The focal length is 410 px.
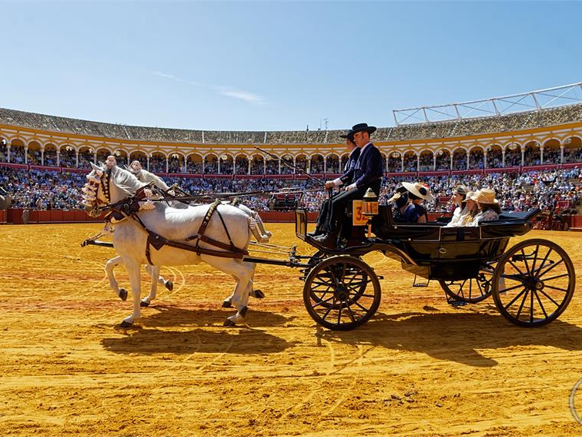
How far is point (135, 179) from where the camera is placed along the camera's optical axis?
215 inches

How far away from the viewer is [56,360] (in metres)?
4.01

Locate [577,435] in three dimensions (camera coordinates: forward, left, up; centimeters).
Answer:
(267, -191, -144)

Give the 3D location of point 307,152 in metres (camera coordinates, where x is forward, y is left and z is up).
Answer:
(50.15, -2.05, 8.14)

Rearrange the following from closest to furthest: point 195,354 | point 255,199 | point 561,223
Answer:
point 195,354 → point 561,223 → point 255,199

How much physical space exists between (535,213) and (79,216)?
112 feet

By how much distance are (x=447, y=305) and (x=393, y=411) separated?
3.69m

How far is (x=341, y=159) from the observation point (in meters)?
50.2

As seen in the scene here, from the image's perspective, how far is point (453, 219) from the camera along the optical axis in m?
6.60

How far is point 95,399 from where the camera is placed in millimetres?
3207

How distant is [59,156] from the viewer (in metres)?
44.7

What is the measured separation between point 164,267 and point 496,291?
833 centimetres

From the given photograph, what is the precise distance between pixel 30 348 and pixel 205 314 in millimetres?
2105

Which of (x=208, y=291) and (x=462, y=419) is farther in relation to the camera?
(x=208, y=291)

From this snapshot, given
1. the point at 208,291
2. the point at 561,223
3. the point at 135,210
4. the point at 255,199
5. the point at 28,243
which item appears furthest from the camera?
the point at 255,199

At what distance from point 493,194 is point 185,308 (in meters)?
4.70

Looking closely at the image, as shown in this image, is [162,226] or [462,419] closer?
[462,419]

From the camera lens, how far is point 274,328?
5097 mm

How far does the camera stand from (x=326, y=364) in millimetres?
3893

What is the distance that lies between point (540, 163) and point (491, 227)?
129ft

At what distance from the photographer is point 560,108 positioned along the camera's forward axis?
38.9 meters

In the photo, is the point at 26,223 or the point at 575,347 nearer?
the point at 575,347

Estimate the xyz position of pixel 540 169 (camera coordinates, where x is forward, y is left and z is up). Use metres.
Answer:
(37.22, -23.12, 4.56)
